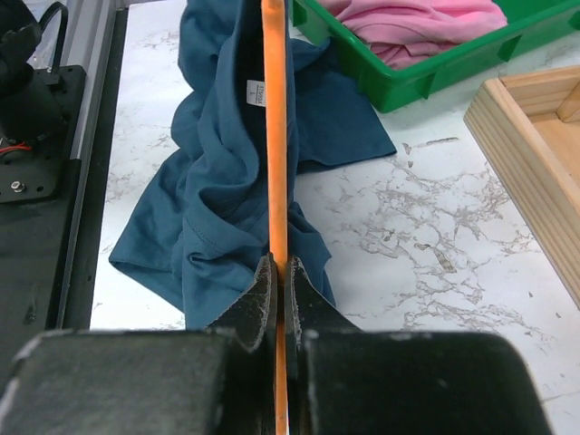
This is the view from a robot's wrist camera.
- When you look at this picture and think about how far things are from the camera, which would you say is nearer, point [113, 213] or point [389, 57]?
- Point [113, 213]
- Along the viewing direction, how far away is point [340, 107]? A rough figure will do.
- Approximately 393 mm
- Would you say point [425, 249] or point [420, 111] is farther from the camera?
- Point [420, 111]
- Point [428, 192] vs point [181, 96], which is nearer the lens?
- Point [428, 192]
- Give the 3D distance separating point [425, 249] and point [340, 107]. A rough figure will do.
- Approximately 183 mm
